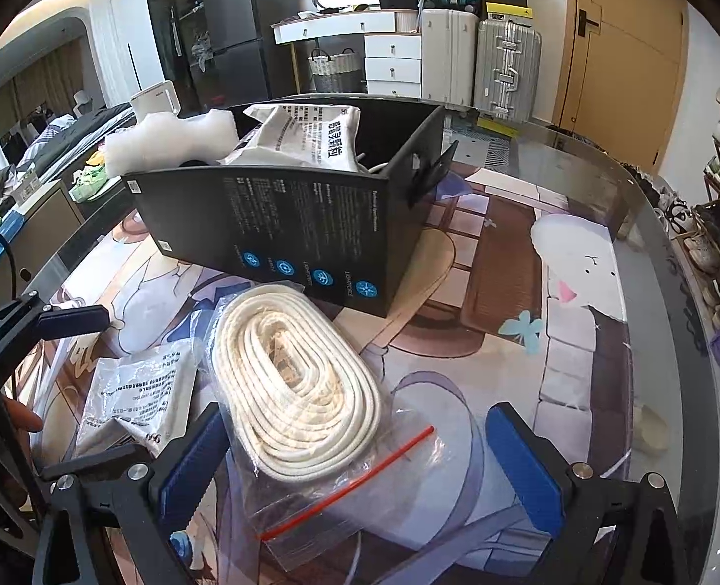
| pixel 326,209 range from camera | 11 cm |
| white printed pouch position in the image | 137,391 |
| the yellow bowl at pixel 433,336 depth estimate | yellow bowl not visible |
